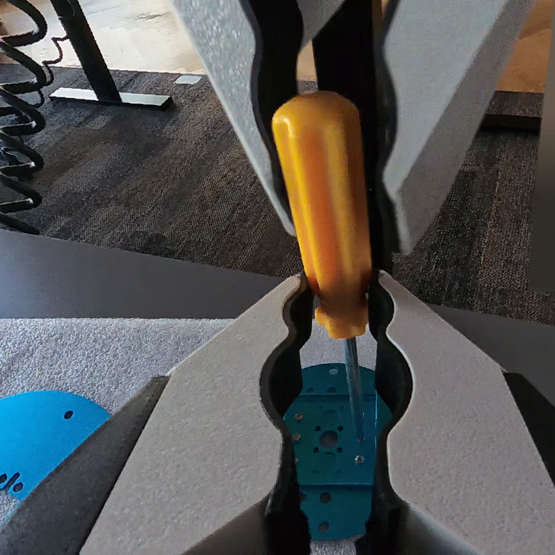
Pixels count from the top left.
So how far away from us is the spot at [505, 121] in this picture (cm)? Approx. 156.7 cm
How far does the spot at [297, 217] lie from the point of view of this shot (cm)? Approx. 11.8 cm
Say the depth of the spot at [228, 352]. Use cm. Approx. 10.3 cm
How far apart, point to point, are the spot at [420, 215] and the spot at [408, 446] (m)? Approx. 0.054 m
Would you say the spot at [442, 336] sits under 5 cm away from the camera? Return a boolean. False
